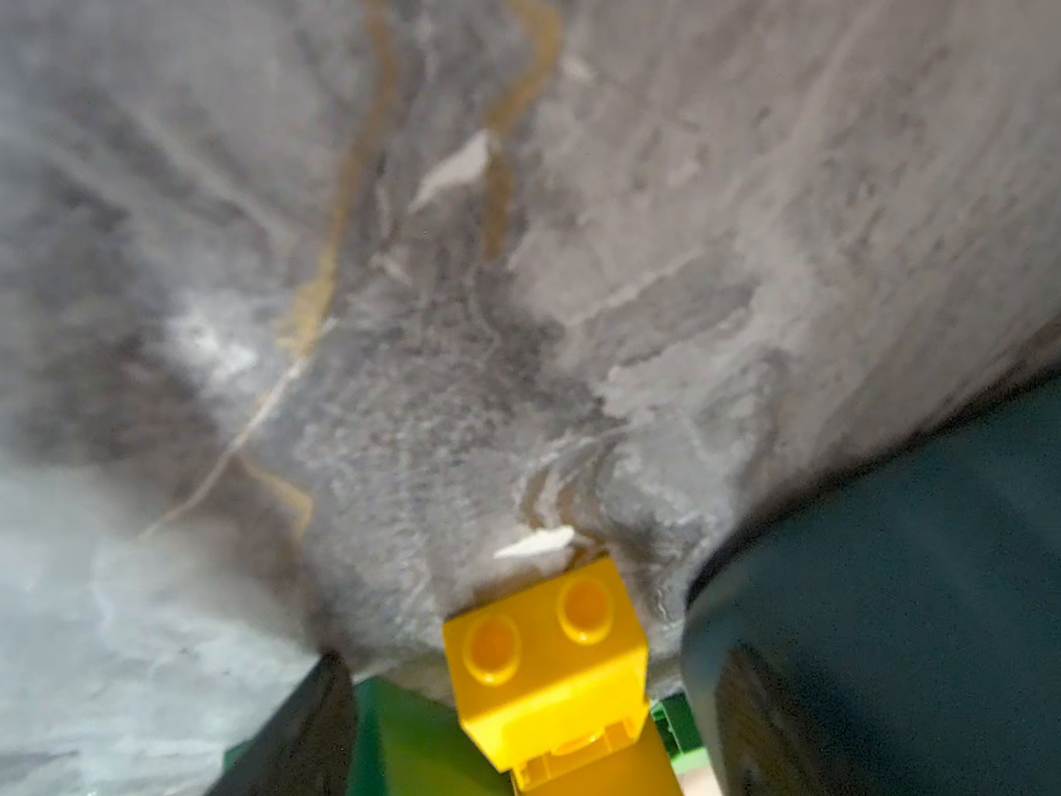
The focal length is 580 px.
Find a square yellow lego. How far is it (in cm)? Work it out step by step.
Position in the image: (548, 652)
Endpoints: (460, 716), (645, 640)
Span in pixels = √((645 − 460)² + (716 − 640)²) = 200 px
Physical span ≈ 3.1 cm
Depth = focal length × physical span ÷ span in pixels = 580 × 3.1 ÷ 200 = 9.0 cm
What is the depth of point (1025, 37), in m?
0.056
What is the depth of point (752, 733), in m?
0.080
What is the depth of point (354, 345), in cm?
5.4
